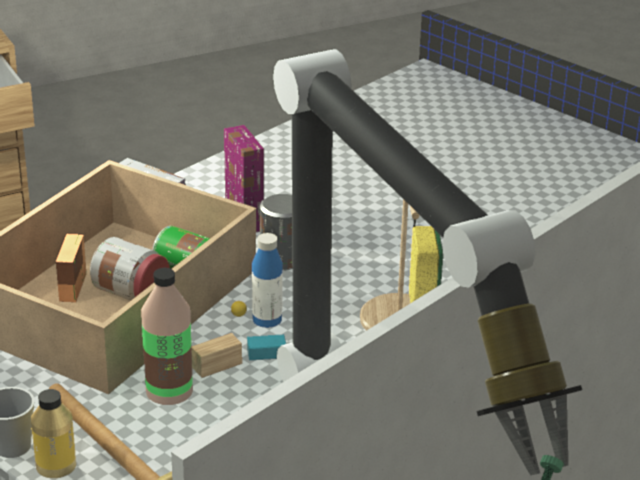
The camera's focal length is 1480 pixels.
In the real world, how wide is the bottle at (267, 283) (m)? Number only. 0.04
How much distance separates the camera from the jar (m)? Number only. 2.33
